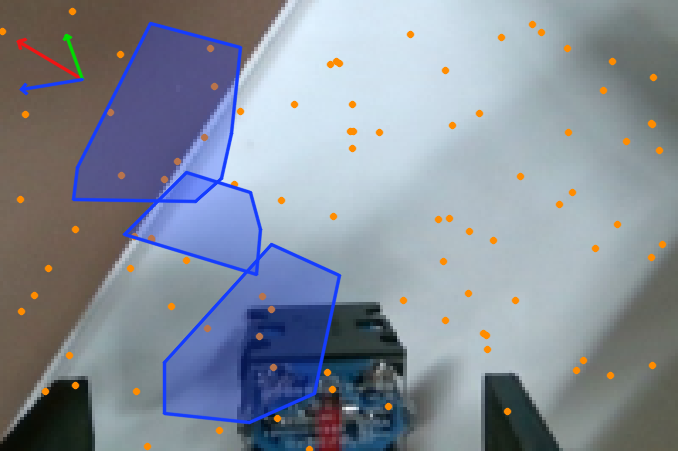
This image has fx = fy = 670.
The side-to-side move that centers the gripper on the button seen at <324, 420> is 9 mm to the right.
